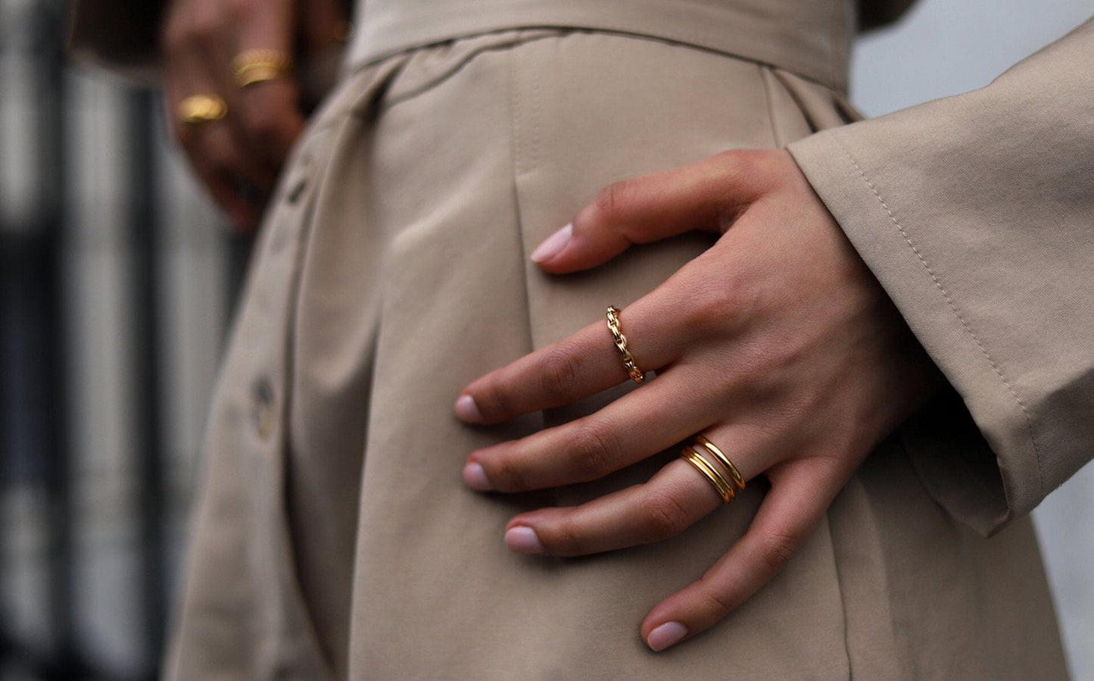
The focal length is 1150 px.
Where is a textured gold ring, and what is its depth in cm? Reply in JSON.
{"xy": [622, 346], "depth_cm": 29.1}
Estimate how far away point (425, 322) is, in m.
0.32
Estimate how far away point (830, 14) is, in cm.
35.6
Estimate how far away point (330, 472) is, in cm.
35.8
